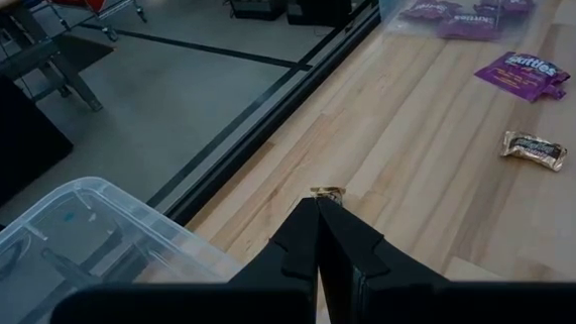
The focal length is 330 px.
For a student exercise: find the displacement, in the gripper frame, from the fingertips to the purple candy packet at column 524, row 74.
right 28.3 cm / up 1.5 cm / forward 30.9 cm
